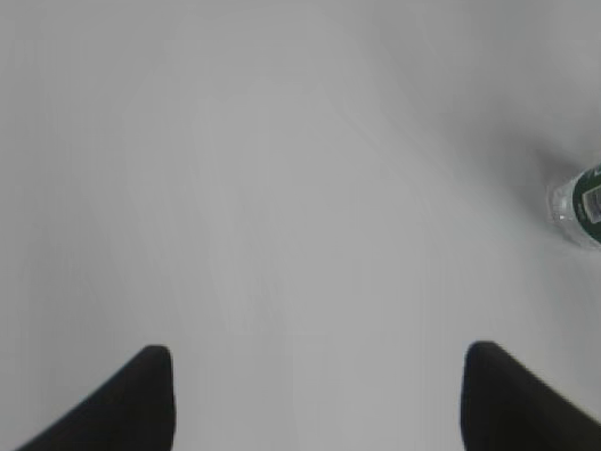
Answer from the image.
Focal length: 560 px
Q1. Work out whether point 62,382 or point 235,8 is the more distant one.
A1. point 235,8

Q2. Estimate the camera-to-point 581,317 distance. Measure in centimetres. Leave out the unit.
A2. 39.6

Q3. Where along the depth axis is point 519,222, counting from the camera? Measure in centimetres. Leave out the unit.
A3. 41.0

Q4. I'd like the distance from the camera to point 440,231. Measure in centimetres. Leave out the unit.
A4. 40.3

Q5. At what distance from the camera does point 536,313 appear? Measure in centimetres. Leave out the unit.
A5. 39.4

